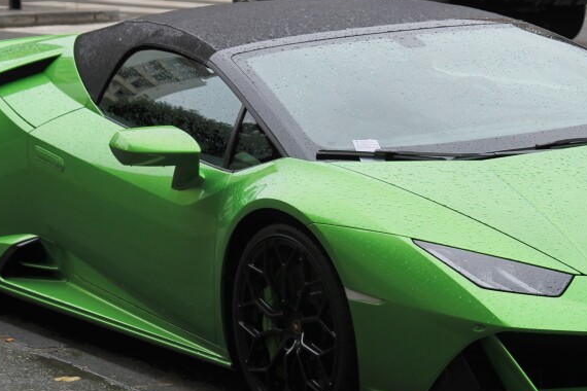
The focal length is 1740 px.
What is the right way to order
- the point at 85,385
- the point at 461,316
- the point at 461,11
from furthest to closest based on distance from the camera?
1. the point at 461,11
2. the point at 85,385
3. the point at 461,316

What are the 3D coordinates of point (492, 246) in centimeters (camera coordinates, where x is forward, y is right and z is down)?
(462, 53, 14)

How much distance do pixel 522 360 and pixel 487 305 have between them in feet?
0.59

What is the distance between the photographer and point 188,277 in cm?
543

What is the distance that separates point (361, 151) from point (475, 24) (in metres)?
1.20

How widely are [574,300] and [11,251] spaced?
254 centimetres

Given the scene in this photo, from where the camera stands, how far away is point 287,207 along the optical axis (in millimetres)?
4939

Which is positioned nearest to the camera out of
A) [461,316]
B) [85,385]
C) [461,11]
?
[461,316]

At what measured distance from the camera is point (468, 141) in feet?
17.5

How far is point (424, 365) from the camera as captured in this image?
4.59 m

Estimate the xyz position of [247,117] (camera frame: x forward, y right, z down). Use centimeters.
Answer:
(545, -14, -24)

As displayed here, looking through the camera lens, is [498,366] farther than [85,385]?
No

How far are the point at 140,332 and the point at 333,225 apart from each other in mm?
1154

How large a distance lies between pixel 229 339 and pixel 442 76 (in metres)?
1.15

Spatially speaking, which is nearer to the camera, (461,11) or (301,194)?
(301,194)

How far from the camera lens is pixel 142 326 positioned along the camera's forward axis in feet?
18.8

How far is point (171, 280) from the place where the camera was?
5.53 meters

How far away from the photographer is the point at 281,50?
18.8ft

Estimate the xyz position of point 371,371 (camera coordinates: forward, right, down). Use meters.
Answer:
(4.72, 0.21, 0.48)

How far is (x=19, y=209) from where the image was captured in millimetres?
6329

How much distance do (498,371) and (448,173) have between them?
29.1 inches

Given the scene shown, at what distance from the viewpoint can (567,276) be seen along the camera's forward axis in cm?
456
